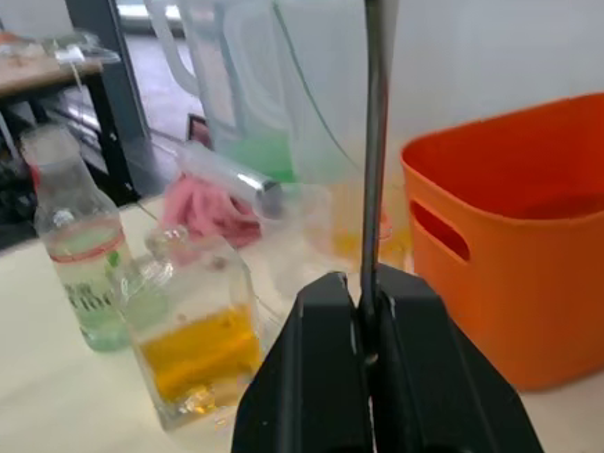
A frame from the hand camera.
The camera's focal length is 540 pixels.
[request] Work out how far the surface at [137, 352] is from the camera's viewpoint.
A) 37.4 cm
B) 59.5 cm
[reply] A) 37.4 cm
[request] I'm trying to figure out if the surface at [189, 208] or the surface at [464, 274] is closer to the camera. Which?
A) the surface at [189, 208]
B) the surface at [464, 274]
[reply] B) the surface at [464, 274]
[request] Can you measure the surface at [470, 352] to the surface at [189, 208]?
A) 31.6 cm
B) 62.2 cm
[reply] B) 62.2 cm
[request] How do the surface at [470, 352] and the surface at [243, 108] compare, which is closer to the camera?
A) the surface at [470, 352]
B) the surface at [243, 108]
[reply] A) the surface at [470, 352]
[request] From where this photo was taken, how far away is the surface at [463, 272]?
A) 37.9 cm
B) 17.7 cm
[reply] A) 37.9 cm
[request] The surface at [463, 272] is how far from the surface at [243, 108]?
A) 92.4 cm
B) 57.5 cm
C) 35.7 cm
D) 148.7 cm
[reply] C) 35.7 cm
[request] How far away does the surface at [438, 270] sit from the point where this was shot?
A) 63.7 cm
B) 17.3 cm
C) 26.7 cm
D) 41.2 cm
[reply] D) 41.2 cm
